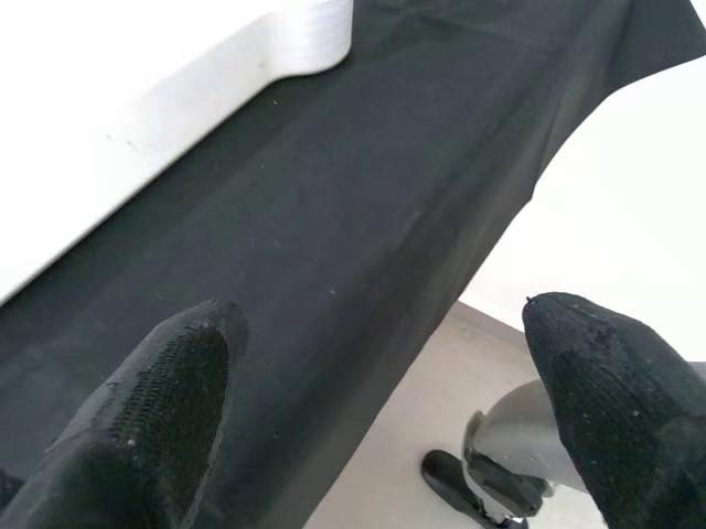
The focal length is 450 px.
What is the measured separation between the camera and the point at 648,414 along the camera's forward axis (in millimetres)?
64

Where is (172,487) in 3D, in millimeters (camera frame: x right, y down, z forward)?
(-27, 33, 66)

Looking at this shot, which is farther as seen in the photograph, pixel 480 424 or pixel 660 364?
pixel 480 424

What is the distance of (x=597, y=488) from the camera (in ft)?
0.244

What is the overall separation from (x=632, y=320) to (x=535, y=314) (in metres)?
0.018

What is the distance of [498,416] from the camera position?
0.443 metres

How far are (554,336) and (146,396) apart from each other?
7.2 centimetres

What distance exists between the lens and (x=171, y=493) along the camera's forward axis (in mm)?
65

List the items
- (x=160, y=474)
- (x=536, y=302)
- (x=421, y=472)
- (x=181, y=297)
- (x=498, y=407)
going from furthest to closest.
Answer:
(x=421, y=472) → (x=498, y=407) → (x=181, y=297) → (x=536, y=302) → (x=160, y=474)

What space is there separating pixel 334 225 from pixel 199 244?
6.6 centimetres

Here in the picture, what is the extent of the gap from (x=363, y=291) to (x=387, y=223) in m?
0.041

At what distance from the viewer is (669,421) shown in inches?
2.42

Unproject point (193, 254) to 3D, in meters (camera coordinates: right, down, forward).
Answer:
(-0.077, -0.006, 0.211)

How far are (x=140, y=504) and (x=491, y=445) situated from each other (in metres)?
0.453

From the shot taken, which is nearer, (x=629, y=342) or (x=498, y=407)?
(x=629, y=342)

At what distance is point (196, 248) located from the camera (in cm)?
21.3

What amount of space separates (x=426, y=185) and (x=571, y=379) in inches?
6.97

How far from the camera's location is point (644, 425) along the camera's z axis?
0.211 feet

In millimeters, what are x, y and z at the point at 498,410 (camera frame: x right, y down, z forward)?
(138, 143, 447)

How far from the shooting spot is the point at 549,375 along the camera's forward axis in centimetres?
8.7

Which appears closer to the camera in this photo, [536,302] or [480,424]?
[536,302]

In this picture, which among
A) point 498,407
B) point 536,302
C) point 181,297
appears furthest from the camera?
point 498,407

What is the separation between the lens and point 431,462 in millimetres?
808
